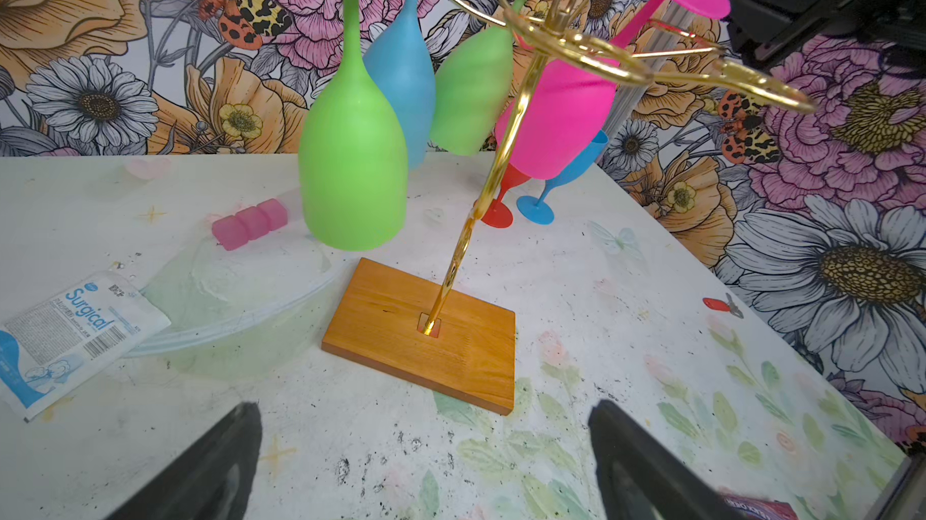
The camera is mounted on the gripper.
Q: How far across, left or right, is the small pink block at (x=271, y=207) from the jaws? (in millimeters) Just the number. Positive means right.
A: -214
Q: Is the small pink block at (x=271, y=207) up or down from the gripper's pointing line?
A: down
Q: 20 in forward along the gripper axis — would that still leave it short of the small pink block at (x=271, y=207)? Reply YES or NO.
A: NO.
